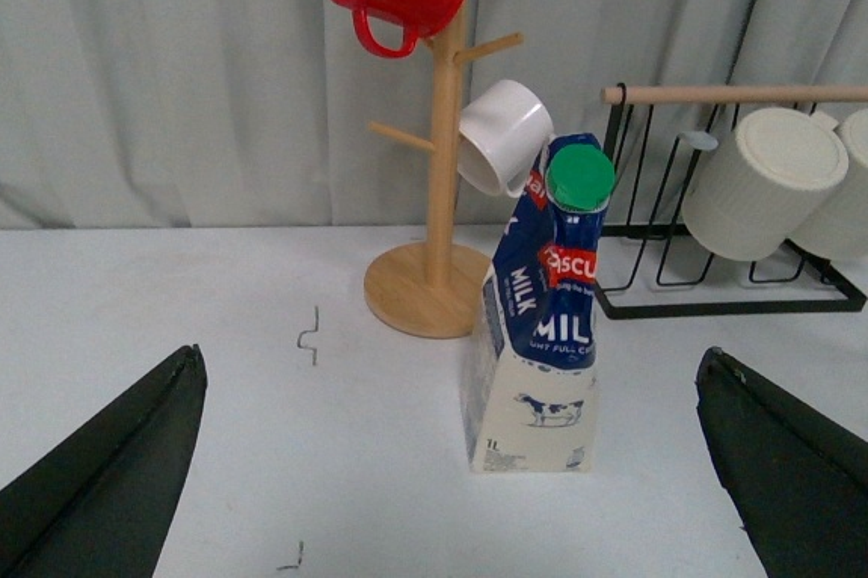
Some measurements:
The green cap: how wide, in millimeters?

29

